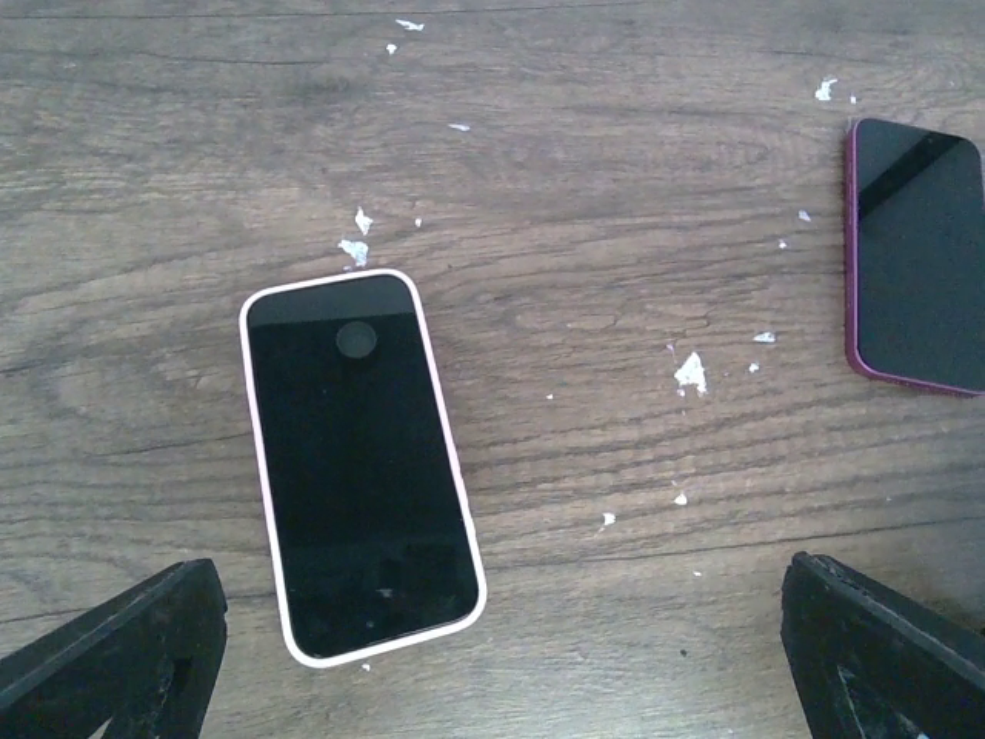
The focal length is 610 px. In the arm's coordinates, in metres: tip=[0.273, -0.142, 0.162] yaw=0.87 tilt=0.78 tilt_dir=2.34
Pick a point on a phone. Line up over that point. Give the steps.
Phone: pixel (374, 550)
Spot straight below the gripper: (464, 592)
Offset right in the image ≈ -0.034 m
Offset up in the image ≈ 0.015 m
Image right, in the arm's axes = (cos(yaw), sin(yaw)) = (cos(0.87), sin(0.87)) = (0.645, 0.764)
Image up, in the arm's axes = (-sin(yaw), cos(yaw)) = (-0.764, 0.645)
Move = offset right · image right + offset up · image up = -0.034 · (0.645, 0.764) + 0.015 · (-0.764, 0.645) = (-0.033, -0.016) m
Target = tip + move = (0.273, -0.142) + (-0.033, -0.016) = (0.240, -0.158) m
Distance to move = √((-0.033)² + (-0.016)²) = 0.037 m
Lined up before moving (within 0.02 m)? 0.037 ≥ 0.02, so no
